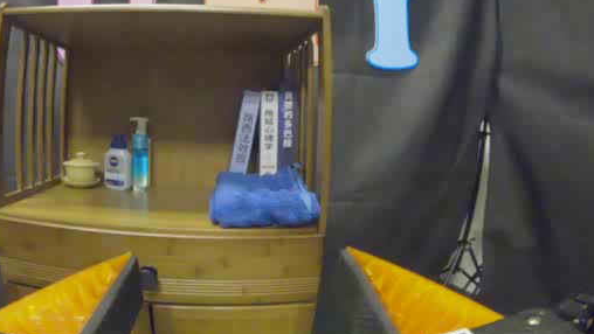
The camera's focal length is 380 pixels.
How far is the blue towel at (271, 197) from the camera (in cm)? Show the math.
Actual span ≈ 16.7 cm
Endpoints: (211, 197), (316, 197)
Apparent span = 316 − 211 = 105 px
Depth = focal length × actual span / apparent span = 380 × 16.7 / 105 = 60.4 cm
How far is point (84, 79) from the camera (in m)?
0.92
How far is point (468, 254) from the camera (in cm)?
114.2
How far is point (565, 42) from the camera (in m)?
0.82
